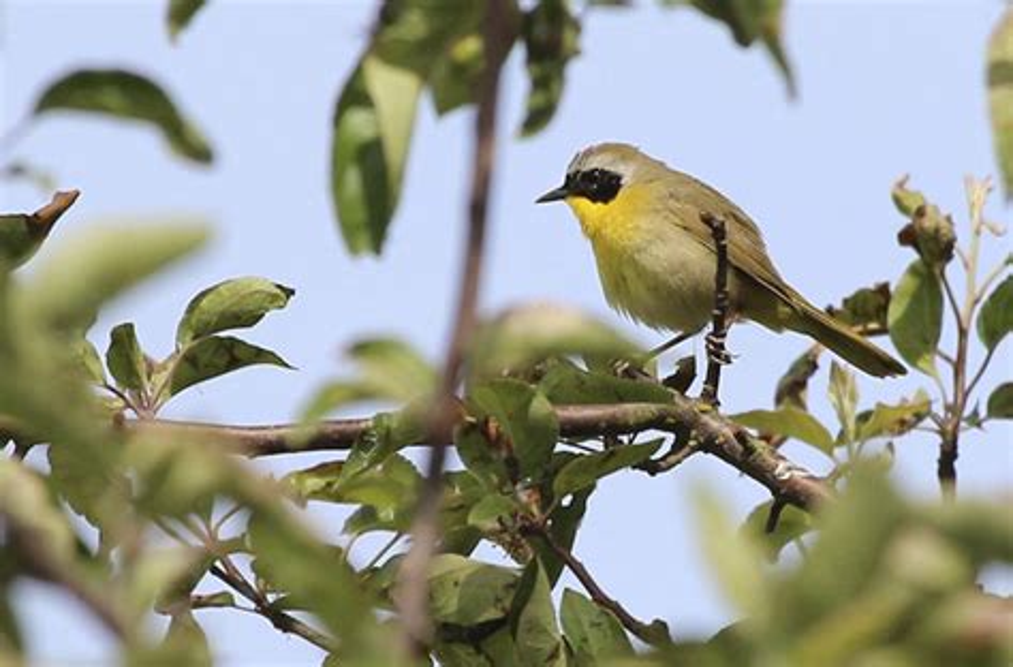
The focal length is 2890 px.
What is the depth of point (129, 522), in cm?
49.8
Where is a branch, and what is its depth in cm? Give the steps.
Pixel: (571, 426)
Edges: (122, 426), (828, 490)
Size in pixels = sqrt((828 - 122)^2 + (490 - 426)^2) = 709 px
Real size: about 20.5 cm
Distance = focal length * real size / size in pixels = 2890 * 20.5 / 709 = 83.6 cm
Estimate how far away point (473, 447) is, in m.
0.748
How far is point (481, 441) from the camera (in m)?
0.748
